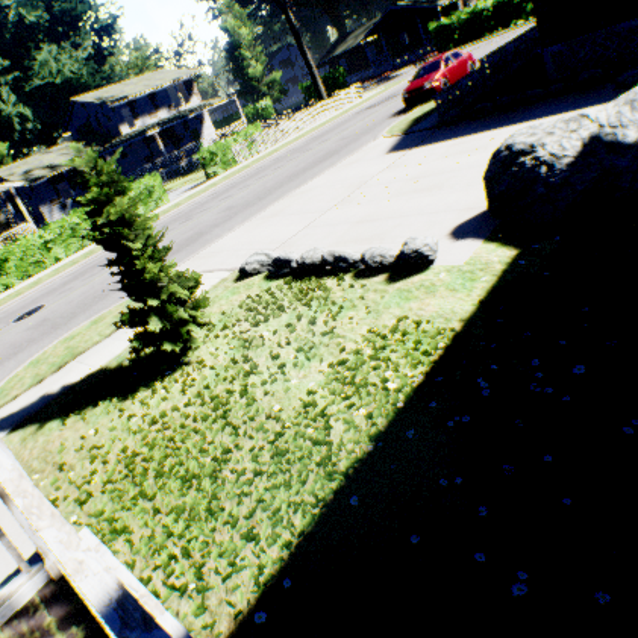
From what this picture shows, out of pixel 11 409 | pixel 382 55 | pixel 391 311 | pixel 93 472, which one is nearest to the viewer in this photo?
pixel 93 472

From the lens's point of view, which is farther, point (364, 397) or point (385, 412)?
point (364, 397)

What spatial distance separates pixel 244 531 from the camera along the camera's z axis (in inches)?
173

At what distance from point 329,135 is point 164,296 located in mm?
21389

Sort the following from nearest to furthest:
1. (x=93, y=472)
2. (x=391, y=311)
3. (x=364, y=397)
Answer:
(x=364, y=397)
(x=93, y=472)
(x=391, y=311)

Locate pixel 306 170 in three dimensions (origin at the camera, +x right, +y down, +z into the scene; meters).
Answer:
(-0.52, -6.02, 19.05)

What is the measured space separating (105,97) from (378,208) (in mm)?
40595

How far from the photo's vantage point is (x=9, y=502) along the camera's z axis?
2992mm

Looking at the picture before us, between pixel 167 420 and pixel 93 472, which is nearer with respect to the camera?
pixel 93 472

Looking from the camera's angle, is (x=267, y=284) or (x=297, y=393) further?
(x=267, y=284)

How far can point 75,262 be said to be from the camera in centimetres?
2005

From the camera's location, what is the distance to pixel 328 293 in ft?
26.5

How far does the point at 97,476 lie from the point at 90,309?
793 cm

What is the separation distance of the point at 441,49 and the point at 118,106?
32420mm

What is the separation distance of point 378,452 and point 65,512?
11.9 feet

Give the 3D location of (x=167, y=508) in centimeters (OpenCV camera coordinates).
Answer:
(-157, 191, 502)

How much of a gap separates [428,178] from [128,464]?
9430 millimetres

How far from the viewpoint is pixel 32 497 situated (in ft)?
7.12

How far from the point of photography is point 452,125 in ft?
53.3

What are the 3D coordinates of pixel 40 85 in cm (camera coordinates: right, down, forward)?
(-3381, -2839, 5233)

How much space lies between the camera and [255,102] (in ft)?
227

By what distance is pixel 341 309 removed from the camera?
751 cm

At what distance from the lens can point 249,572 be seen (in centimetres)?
403
